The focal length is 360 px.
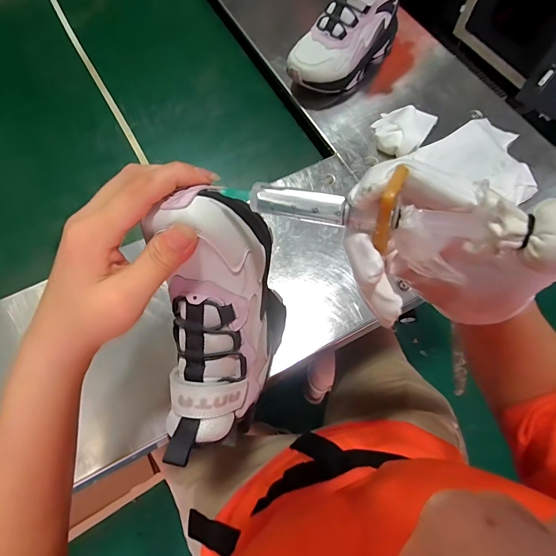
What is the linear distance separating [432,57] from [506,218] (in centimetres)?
56.9

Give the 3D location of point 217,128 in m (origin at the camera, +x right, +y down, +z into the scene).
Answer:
(-0.099, -0.245, 0.570)

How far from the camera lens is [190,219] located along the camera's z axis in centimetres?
20.9

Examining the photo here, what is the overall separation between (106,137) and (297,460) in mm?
559

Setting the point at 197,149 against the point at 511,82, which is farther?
the point at 511,82

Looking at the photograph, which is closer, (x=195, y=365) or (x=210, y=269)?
(x=210, y=269)

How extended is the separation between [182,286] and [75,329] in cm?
7.0

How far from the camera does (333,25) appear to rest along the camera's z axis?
0.51m

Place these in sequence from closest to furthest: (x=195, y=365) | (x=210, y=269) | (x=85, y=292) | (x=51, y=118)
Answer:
1. (x=85, y=292)
2. (x=210, y=269)
3. (x=195, y=365)
4. (x=51, y=118)

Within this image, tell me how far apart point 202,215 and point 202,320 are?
0.261 feet

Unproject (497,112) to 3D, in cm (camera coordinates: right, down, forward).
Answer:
(33.6, -25.5, 53.8)

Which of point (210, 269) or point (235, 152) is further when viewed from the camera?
point (235, 152)

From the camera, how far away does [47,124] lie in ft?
2.80

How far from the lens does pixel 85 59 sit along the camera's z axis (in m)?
0.64

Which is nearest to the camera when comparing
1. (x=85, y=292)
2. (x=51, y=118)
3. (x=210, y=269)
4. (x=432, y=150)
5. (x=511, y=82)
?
(x=85, y=292)

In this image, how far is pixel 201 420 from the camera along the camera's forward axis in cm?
25.8

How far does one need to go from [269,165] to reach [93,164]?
0.918 ft

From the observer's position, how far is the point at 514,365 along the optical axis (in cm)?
29.8

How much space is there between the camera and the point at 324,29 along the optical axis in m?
0.52

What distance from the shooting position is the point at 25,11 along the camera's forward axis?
2.528 ft

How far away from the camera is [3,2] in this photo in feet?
2.47

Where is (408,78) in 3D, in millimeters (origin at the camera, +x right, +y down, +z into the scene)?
(215, -330, 573)

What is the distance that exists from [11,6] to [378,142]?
34.78 inches
